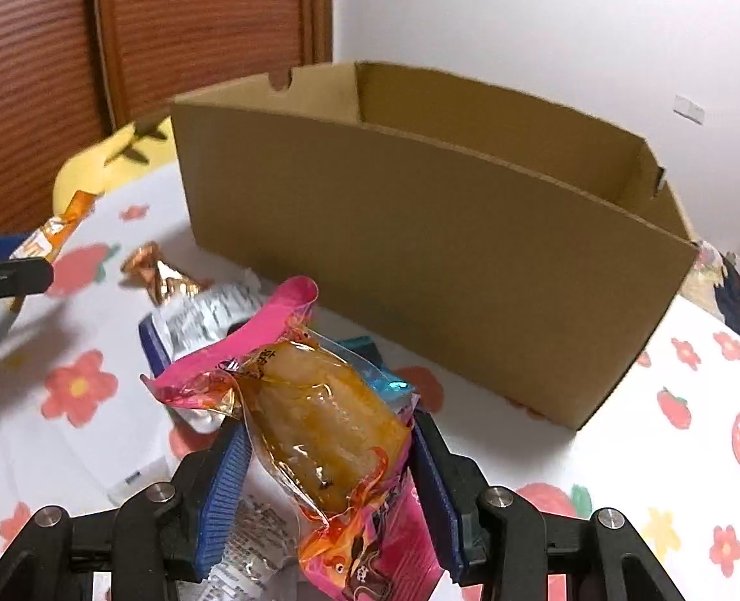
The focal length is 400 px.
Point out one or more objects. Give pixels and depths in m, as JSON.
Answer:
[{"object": "coppery twist wrapper", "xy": [157, 274], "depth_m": 0.241}, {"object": "white packet", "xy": [204, 309], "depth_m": 0.212}, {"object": "pink snack pack", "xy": [318, 425], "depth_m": 0.100}]

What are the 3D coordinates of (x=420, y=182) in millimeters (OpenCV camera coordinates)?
(22, -49, 158)

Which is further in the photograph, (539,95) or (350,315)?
(539,95)

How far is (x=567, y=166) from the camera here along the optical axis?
31.3 centimetres

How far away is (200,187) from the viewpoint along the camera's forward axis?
0.806ft

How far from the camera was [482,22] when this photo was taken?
1546 millimetres

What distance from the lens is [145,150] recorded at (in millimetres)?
625

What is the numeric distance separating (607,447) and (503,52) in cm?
200.7

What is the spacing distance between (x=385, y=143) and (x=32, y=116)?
797mm

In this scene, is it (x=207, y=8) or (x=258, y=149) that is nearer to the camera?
(x=258, y=149)

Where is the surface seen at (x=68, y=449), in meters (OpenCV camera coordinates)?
(-0.154, 0.077, 0.149)

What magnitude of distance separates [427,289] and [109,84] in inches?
32.08

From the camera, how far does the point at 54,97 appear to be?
0.520 meters

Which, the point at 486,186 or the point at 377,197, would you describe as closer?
the point at 486,186

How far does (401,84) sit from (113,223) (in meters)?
0.317

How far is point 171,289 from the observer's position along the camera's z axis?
0.778 ft

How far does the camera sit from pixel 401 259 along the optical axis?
189 mm

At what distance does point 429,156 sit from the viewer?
14.9cm
